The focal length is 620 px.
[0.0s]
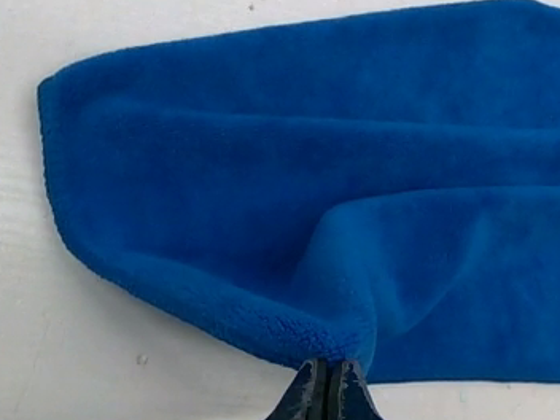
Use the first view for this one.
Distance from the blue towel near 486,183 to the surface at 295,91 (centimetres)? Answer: About 9.2 cm apart.
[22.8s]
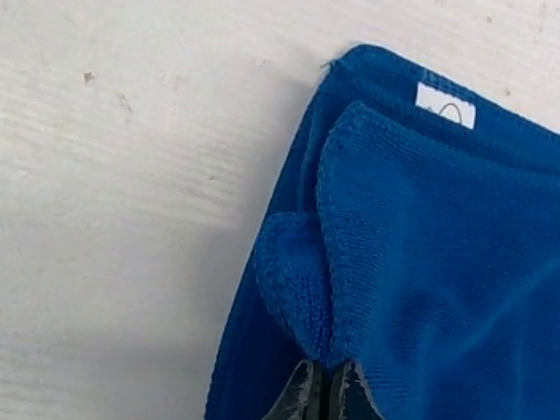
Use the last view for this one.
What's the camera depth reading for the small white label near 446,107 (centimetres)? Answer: The depth is 22.1 cm.
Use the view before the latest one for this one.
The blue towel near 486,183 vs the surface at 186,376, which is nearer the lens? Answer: The surface at 186,376.
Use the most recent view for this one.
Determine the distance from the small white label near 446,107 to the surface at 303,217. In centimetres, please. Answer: 6.8 cm
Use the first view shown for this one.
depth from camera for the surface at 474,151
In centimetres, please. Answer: It's 26.4 cm away.
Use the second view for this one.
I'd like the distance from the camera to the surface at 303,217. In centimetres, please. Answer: It's about 20.1 cm away.
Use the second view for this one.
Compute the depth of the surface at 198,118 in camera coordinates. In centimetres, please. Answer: About 20.7 cm from the camera.
